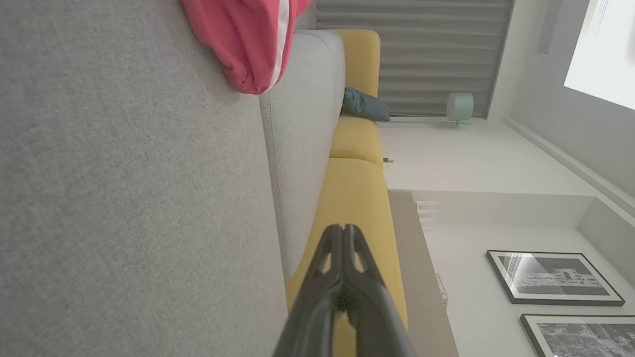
Next, the distance between the point at 520,190 and the point at 585,221. (in centimeters) Round it. Spell it out. Answer: Fifty-four centimetres
The point at 436,44 and the point at 204,172: which one is nearer to the camera? Answer: The point at 204,172
How far apart are the point at 633,224 and the point at 489,111 in real space, point to point (centimeters)? Round it. Spell it out. Answer: Two hundred thirty-three centimetres
What depth does the camera see the point at 433,202 at (centimeters)? Round it. Spell it out. Answer: Two hundred nine centimetres
Is the point at 489,111 nearer to the point the photo was taken from than the point at 585,221? Answer: No
Work out how far the point at 633,224 is from the camera's viewpoint. (in centimeters) Round it. Spell it out. Answer: One hundred sixty-two centimetres
From the camera, how far is the point at 520,190 (centimeters)? Round it. Spell it out. Answer: Two hundred three centimetres
